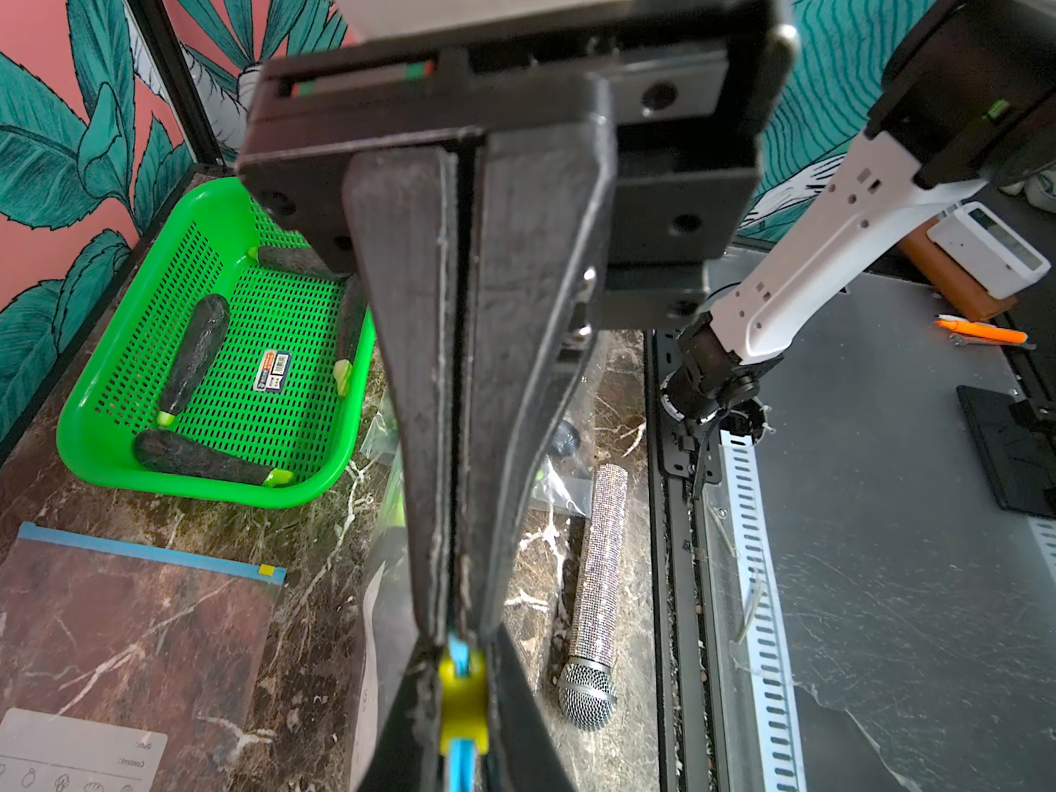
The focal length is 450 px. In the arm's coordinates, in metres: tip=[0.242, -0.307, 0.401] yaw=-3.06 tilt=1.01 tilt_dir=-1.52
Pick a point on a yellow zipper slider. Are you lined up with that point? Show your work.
Yellow zipper slider: pixel (462, 701)
Where the gripper would land if lowered vertically: (463, 643)
Error right in the picture ≈ -0.002 m
Error up in the picture ≈ -0.009 m
Picture right, in the arm's axes = (cos(yaw), sin(yaw)) = (cos(-3.06), sin(-3.06)) = (-0.997, -0.082)
Picture up, in the arm's axes = (-sin(yaw), cos(yaw)) = (0.082, -0.997)
Move = error right * picture right + error up * picture up = -0.002 * (-0.997, -0.082) + (-0.009) * (0.082, -0.997) = (0.001, 0.009) m
Target = tip + move = (0.242, -0.307) + (0.001, 0.009) = (0.243, -0.298) m
Distance to move = sqrt(0.001^2 + 0.009^2) = 0.009 m
Lined up (within 0.02 m)? 0.009 < 0.02, so yes
